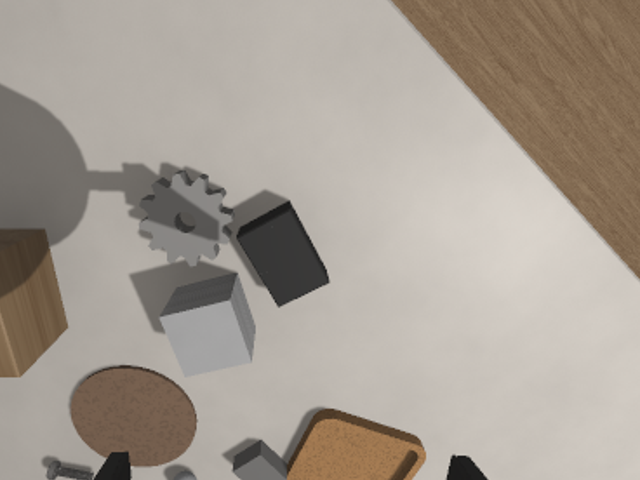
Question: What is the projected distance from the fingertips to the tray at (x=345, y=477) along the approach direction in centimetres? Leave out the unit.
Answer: 16.9

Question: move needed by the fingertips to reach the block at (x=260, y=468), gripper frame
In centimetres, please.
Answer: left 1.4, down 15.4, forward 15.6

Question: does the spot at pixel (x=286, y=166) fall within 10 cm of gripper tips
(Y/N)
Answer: N.

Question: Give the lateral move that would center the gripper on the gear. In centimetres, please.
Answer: left 6.5

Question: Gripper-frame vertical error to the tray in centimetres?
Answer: down 17.7

